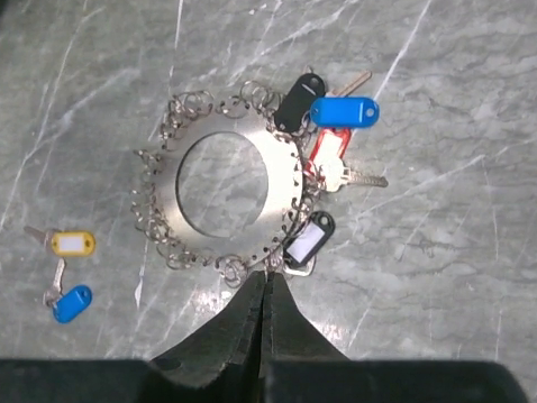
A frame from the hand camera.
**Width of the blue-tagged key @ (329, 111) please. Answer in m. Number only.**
0.021

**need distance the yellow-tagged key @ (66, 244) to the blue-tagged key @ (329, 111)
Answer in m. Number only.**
0.274

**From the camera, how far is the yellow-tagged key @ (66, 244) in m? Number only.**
0.415

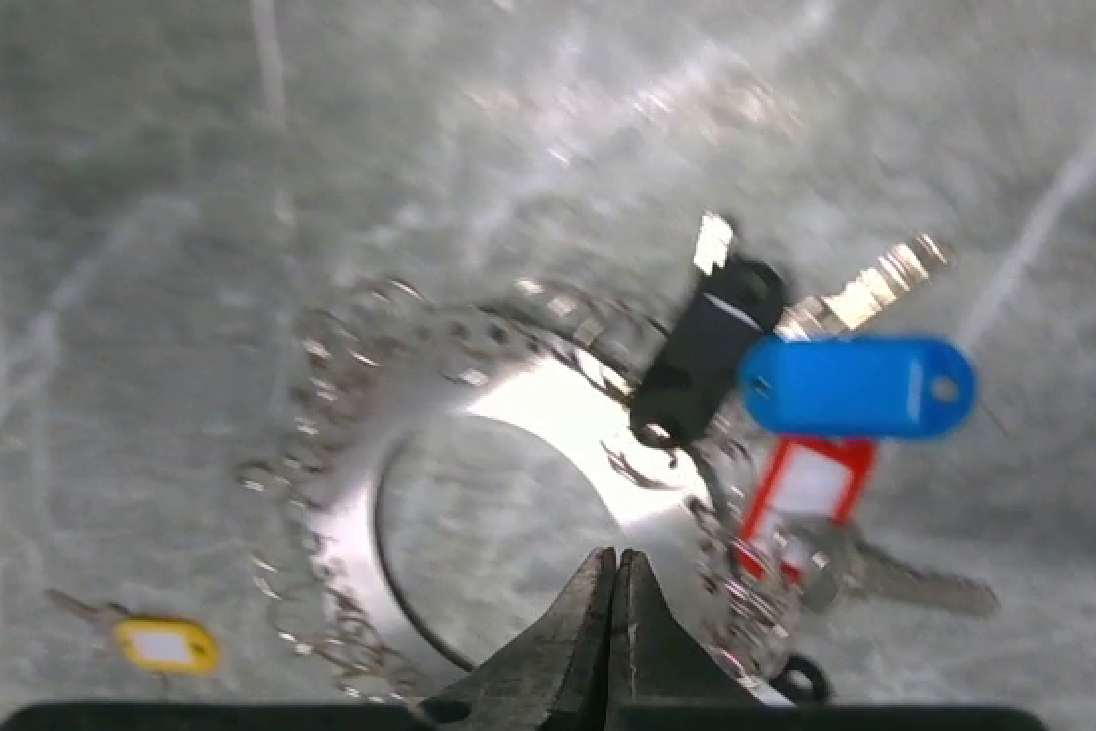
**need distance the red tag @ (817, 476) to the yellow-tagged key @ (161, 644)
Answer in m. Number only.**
0.261

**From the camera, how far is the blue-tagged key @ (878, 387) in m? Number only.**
0.165

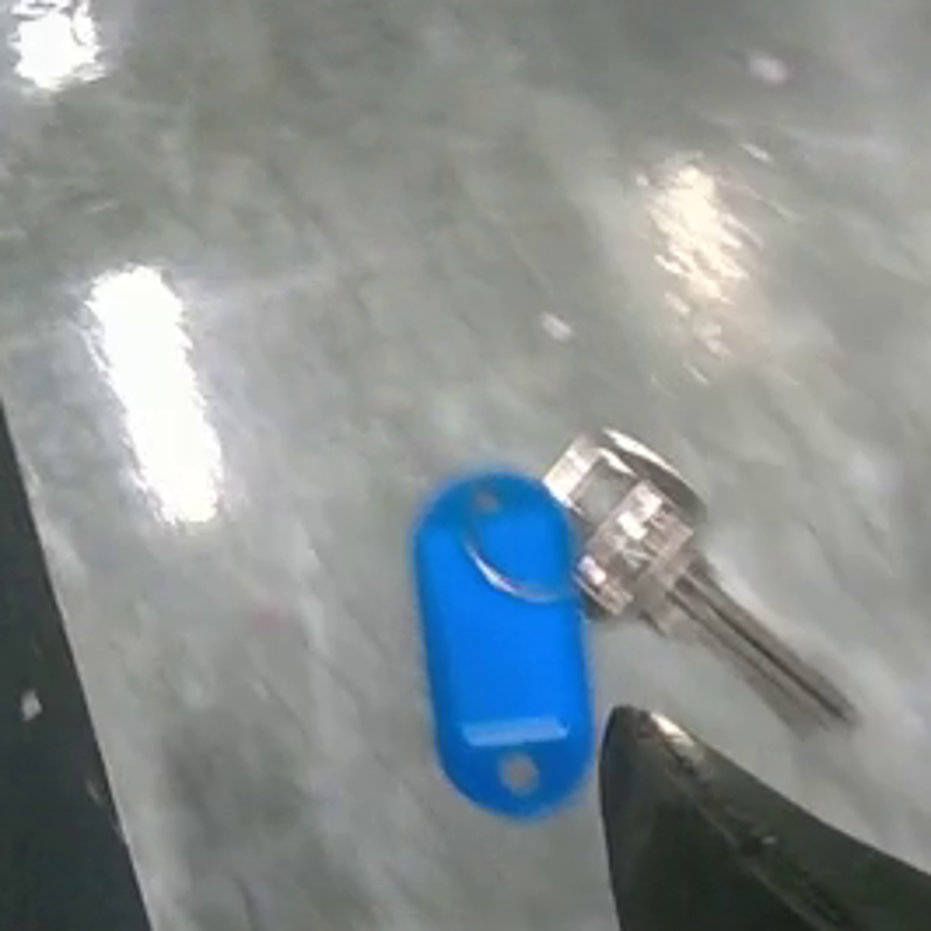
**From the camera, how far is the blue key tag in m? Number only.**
0.191

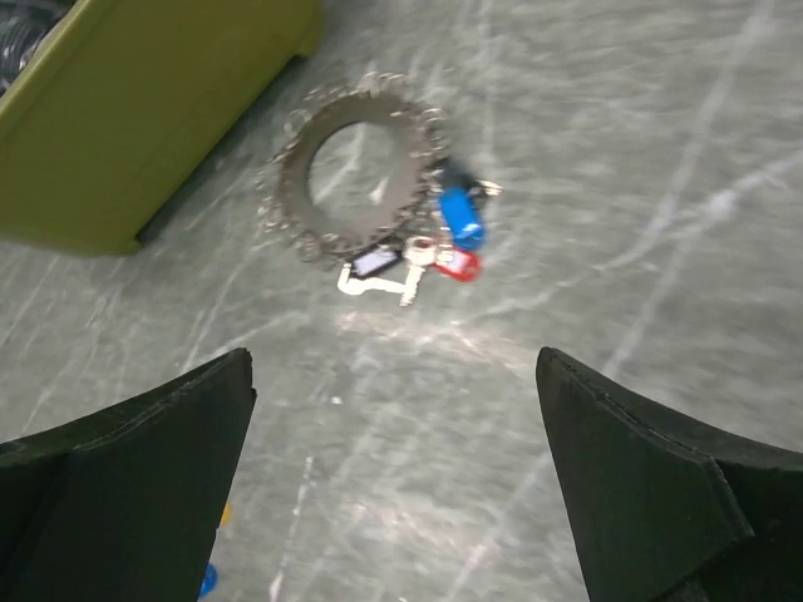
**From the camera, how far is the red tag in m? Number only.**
0.345

